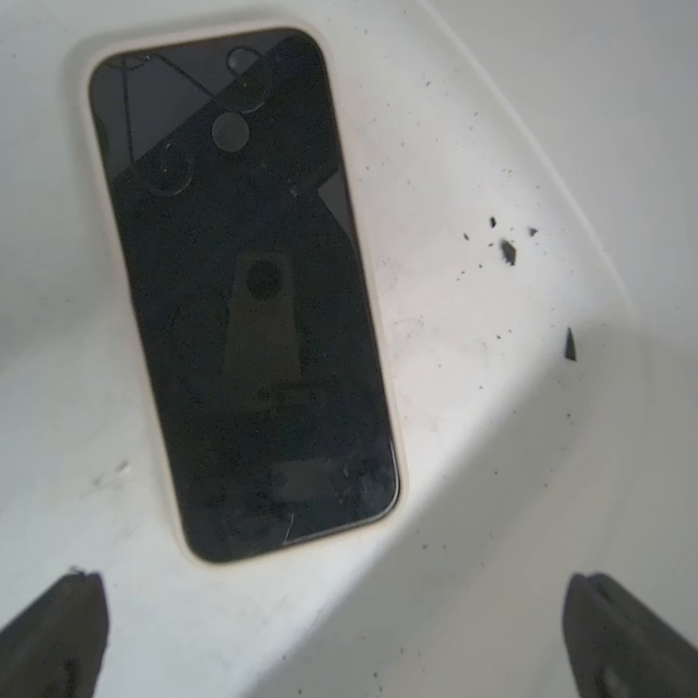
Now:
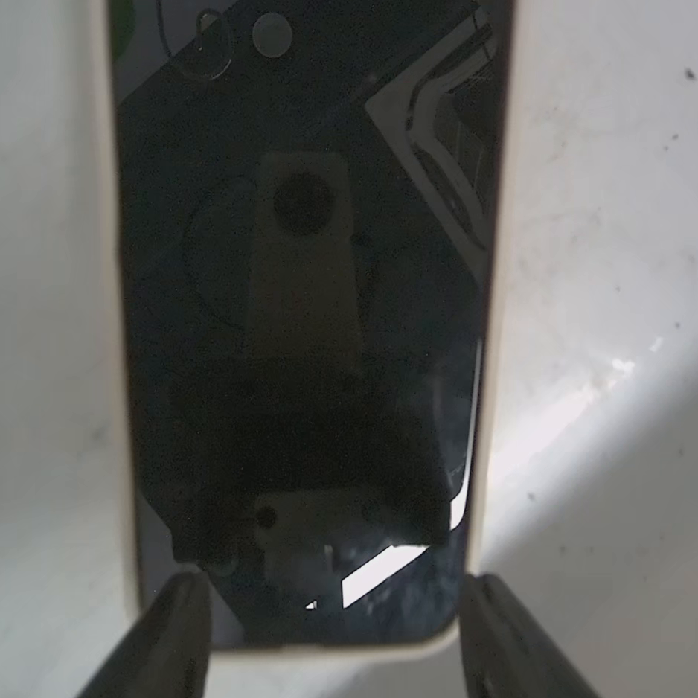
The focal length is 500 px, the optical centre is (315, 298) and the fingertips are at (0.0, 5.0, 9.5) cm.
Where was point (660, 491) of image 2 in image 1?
[485, 499]
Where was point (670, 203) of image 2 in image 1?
[465, 311]
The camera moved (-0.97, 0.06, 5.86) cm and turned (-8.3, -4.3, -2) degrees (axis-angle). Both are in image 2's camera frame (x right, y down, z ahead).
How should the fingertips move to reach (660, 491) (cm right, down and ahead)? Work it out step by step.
Same point in image 1: (485, 499)
Lens distortion: small
With the camera's turn undone = (485, 499) rotated by (8.3, 4.3, 2) degrees = (513, 429)
Parallax in x = 513 − 660 = -147 px
Pixels from centre = 513 − 315 = 198 px
Depth = (focal length × move right − pixels from centre × move ahead) ÷ parallax = (500 × (-0.97) − 198 × 5.86) ÷ (-147) = (-485 − 1160.28) ÷ (-147) = -1645.28 ÷ (-147) = 11.2 cm
Right of the camera ≈ 7.7 cm
Down from the camera ≈ 4.0 cm
Offset = (right, down, depth) − fingertips = (7.7, 4.0, 11.2) − (0.0, 5.0, 9.5) = (7.7, -1.0, 1.7) cm
Between the fingers? no
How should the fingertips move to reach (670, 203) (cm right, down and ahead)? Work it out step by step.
Same point in image 1: (465, 311)
Lens distortion: small
With the camera's turn undone = (465, 311) rotated by (8.3, 4.3, 2) degrees = (509, 244)
Parallax in x = 509 − 670 = -161 px
Pixels from centre = 509 − 315 = 194 px
Depth = (focal length × move right − pixels from centre × move ahead) ÷ parallax = (500 × (-0.97) − 194 × 5.86) ÷ (-161) = (-485 − 1136.84) ÷ (-161) = -1621.84 ÷ (-161) = 10.1 cm
Right of the camera = (x − centre x) × depth ÷ focal length = (670 − 315) × 10.1 ÷ 500 = 7.2 cm
Down from the camera = (y − centre y) × depth ÷ focal length = (203 − 298) × 10.1 ÷ 500 = -1.9 cm
Offset = (right, down, depth) − fingertips = (7.2, -1.9, 10.1) − (0.0, 5.0, 9.5) = (7.2, -6.9, 0.6) cm
Between the fingers? no
